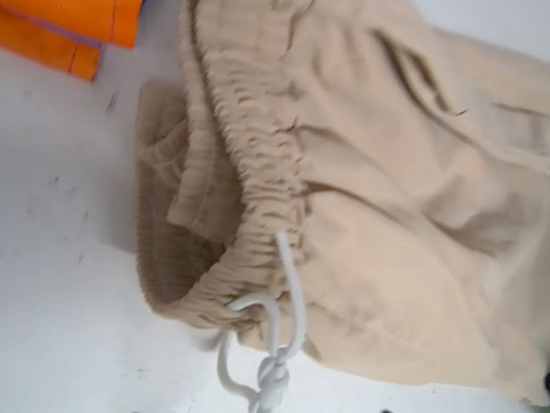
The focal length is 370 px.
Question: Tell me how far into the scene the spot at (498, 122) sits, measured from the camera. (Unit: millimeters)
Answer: 343 mm

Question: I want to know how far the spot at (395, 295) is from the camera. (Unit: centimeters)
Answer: 19.3 cm

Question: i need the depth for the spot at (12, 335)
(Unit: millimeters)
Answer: 146 mm

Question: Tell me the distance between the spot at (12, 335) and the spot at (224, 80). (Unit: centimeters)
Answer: 12.9 cm

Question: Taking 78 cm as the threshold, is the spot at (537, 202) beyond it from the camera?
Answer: no

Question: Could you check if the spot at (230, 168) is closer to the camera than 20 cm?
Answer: yes

